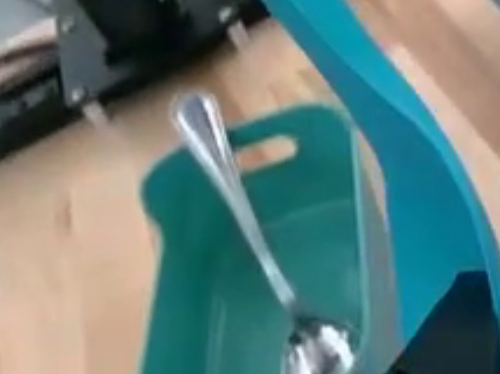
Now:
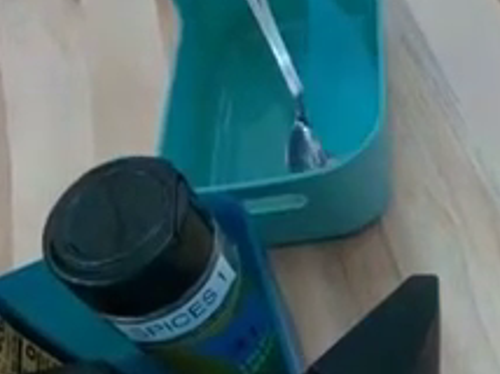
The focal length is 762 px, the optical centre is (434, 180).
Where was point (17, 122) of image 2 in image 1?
[8, 372]
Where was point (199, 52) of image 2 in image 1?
[187, 270]
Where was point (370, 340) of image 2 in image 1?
on the gripper
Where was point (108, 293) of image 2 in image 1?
out of view
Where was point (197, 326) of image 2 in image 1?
out of view
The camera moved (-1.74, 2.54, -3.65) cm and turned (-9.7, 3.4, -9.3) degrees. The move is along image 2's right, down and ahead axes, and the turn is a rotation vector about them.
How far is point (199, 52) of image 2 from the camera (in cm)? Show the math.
Same point in image 1: (187, 270)
Lens distortion: small
With the camera's turn undone = (187, 270) rotated by (9.7, -3.4, 9.3) degrees = (135, 96)
Parallax in x = 135 - 199 = -64 px
Pixels from centre = 135 - 434 = -299 px
Depth = (focal length × move right - pixels from centre × move ahead) / parallax = (762 × (-1.74) - (-299) × (-3.65)) / (-64) = (-1325.88 - 1091.35) / (-64) = -2417.23 / (-64) = 37.8 cm
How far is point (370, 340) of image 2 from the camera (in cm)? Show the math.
Same point in image 1: it moves with the camera, so can't triangulate
Depth ≈ 8.2 cm
